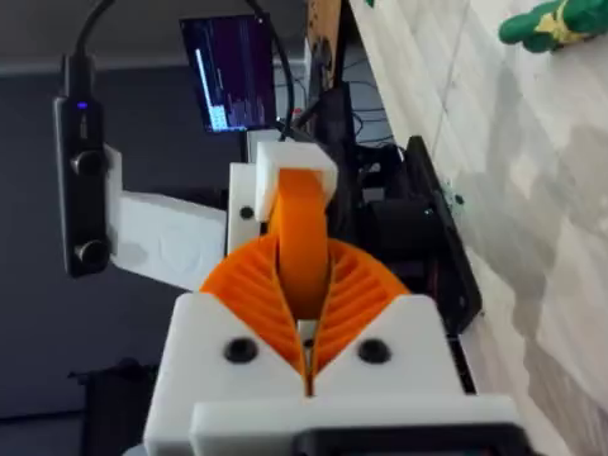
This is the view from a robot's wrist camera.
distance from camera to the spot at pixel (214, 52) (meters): 2.027
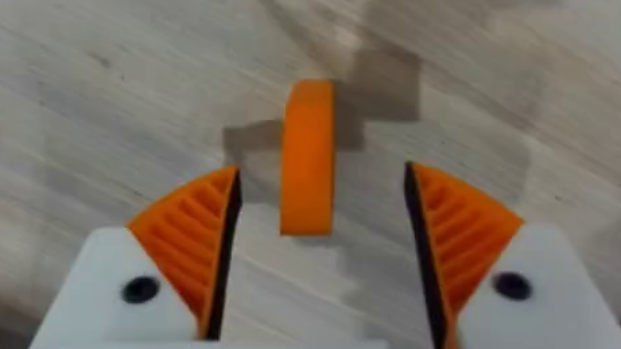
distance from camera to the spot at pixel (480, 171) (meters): 0.266
